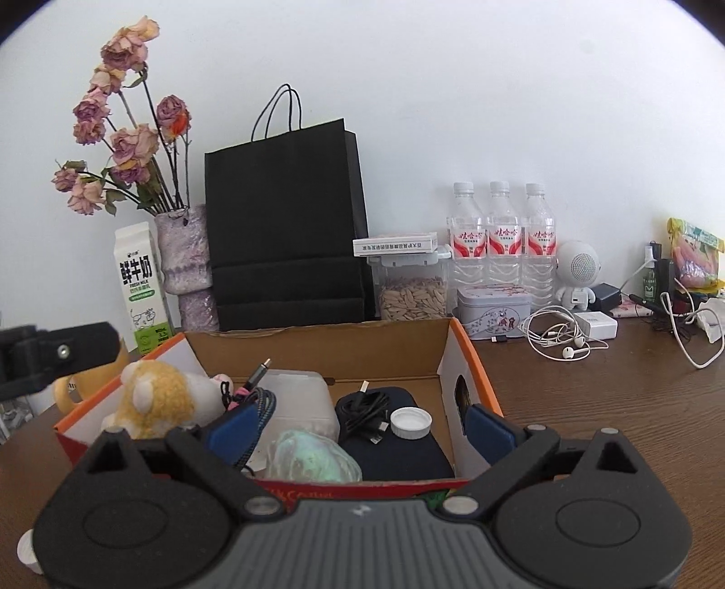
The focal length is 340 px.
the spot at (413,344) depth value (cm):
36.0
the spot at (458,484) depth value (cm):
13.8
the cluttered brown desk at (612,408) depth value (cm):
26.3
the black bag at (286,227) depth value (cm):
48.2
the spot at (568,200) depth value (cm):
49.3
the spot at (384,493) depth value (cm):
14.3
